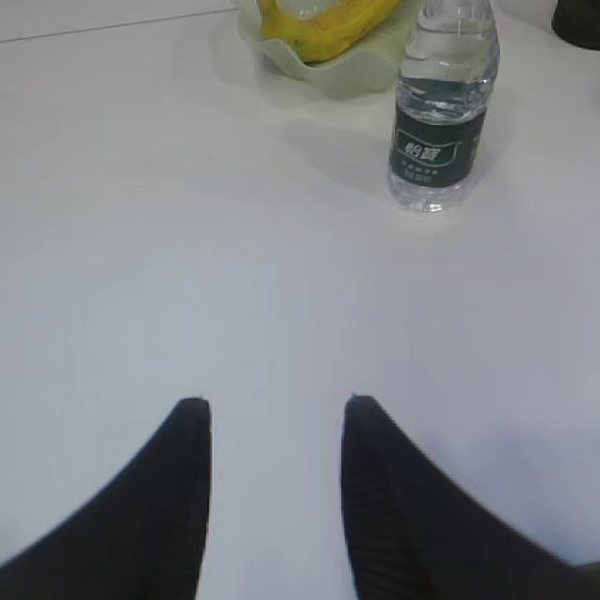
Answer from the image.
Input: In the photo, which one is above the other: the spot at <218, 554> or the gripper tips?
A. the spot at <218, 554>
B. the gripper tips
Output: B
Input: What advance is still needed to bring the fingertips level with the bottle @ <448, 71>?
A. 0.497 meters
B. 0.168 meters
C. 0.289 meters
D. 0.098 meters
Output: C
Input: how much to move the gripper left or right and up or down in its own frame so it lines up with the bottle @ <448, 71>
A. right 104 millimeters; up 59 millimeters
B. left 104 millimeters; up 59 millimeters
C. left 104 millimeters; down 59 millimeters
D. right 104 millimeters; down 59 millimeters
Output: A
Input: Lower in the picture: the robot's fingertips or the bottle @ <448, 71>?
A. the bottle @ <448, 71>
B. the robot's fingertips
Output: B
